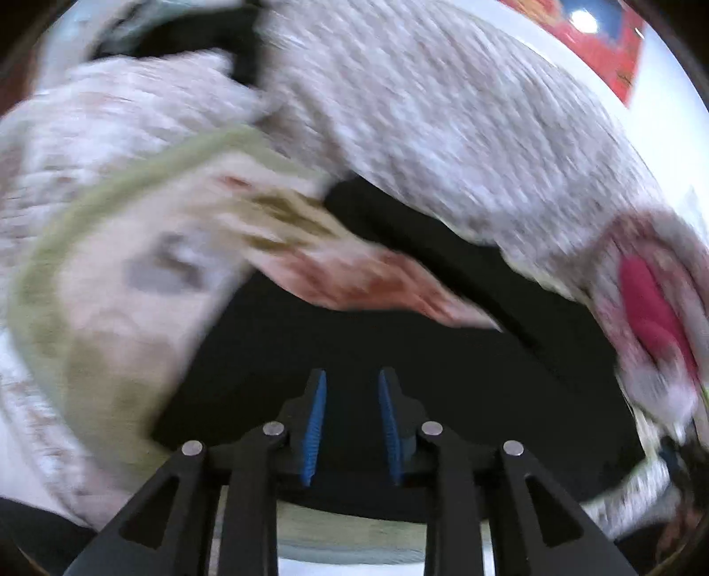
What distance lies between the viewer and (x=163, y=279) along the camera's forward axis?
6.15 inches

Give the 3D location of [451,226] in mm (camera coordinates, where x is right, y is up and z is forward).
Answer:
(194, 149, 479)

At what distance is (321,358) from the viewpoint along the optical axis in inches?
7.14

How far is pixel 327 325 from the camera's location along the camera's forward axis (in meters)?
0.20

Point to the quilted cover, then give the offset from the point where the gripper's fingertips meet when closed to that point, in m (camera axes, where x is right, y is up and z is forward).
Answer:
[443, 133], offset (0.177, 0.358, 0.289)

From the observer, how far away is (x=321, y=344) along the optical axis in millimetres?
189

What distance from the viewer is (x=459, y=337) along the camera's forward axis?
0.25 meters

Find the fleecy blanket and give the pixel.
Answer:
(111, 275)

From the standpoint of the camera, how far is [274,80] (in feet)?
1.15

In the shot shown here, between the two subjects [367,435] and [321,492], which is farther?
[367,435]

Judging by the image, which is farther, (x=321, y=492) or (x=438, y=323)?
(x=438, y=323)

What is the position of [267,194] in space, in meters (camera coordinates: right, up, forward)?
(-0.087, 0.117, 0.263)

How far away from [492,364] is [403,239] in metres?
0.19

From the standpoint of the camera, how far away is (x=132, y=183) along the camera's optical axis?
0.588 ft

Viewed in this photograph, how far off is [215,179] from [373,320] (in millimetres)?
249

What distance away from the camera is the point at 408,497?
13.1 centimetres

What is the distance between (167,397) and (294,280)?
14.9cm

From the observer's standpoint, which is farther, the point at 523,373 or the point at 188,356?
the point at 523,373

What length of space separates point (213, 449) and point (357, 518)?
99 mm
